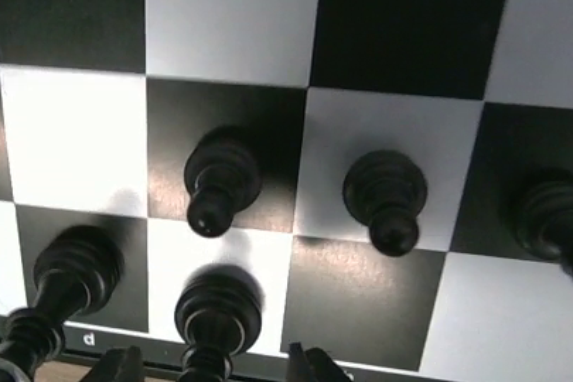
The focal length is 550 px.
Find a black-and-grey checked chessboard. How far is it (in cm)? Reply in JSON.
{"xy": [33, 33], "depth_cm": 10.9}
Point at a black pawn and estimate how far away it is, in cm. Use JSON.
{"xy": [385, 188], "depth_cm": 9.8}
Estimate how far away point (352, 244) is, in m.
0.115
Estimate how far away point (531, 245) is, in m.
0.101
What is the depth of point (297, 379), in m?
0.093
